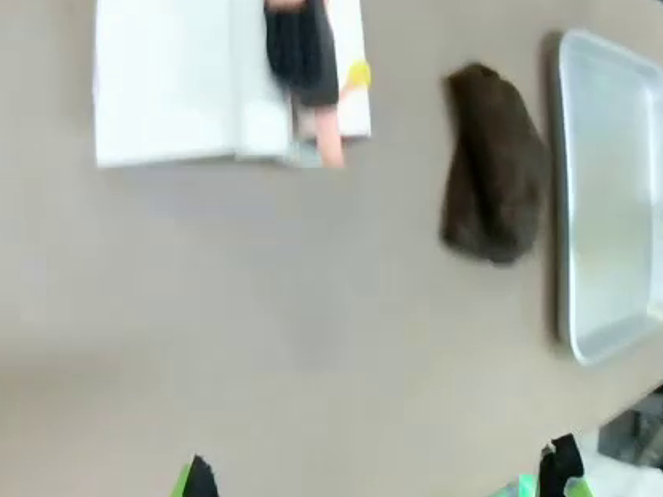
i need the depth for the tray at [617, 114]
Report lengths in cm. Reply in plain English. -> The distance between the lens and the tray at [617, 114] is 64.2 cm.
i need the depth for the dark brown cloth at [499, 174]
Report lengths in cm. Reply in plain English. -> The distance between the lens and the dark brown cloth at [499, 174] is 45.0 cm.
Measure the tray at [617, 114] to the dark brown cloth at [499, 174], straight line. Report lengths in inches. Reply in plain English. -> From the tray at [617, 114] to the dark brown cloth at [499, 174] it is 12.5 in.
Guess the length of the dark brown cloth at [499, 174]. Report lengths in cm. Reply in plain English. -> Taking its longest dimension, the dark brown cloth at [499, 174] measures about 15.6 cm.
